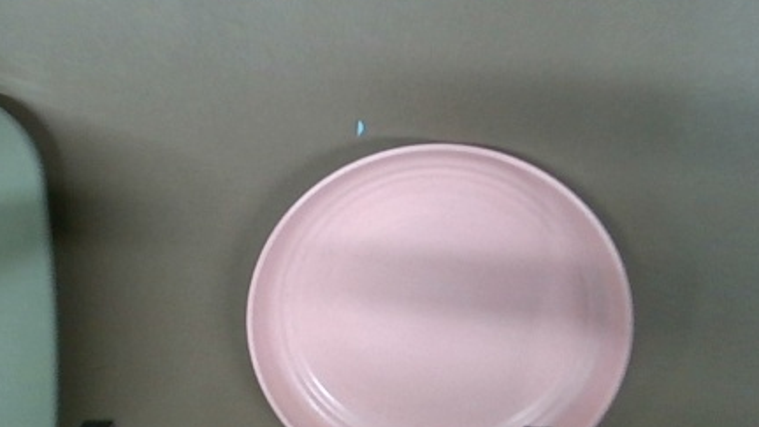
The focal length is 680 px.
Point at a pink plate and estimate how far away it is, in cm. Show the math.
Position in the image: (441, 299)
Edges: (248, 320), (631, 320)
Span in pixels = 631 - 248 = 383 px
True span: about 20.4 cm
Distance from the camera = focal length * true span / span in pixels = 680 * 20.4 / 383 = 36.2 cm
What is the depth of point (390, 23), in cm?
33.9
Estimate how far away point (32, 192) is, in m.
0.343
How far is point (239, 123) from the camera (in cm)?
35.8
